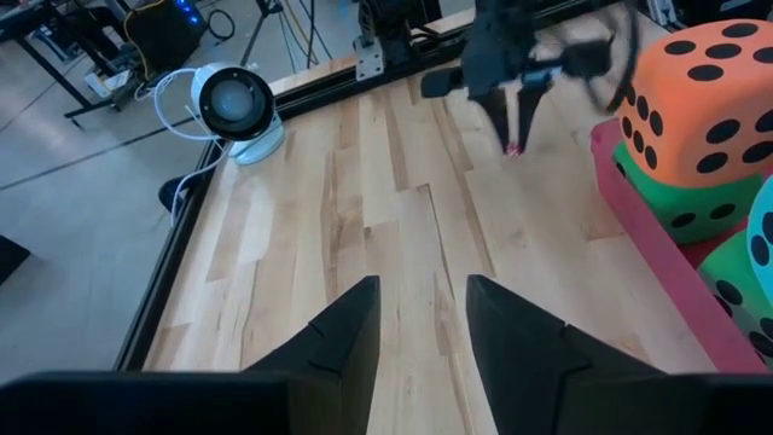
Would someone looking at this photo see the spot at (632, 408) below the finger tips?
Yes.
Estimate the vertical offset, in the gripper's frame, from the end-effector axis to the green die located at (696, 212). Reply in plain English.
The TCP, moving up or down in the tool frame to center on the green die located at (696, 212), needs to go 4 cm down.
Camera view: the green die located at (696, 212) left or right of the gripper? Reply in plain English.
To center on the green die located at (696, 212), the arm must translate right.
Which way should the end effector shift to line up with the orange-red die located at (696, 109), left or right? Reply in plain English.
To grasp the orange-red die located at (696, 109), the jaws have to slide right.
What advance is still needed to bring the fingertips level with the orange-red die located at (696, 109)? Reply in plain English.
Moving straight along its axis, the tool tip reaches the level of the orange-red die located at (696, 109) after 13 cm.
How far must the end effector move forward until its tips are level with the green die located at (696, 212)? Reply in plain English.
The approach depth from the fingertips to the green die located at (696, 212) is about 17 cm.
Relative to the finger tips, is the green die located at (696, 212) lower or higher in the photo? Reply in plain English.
The green die located at (696, 212) is higher in the photo.
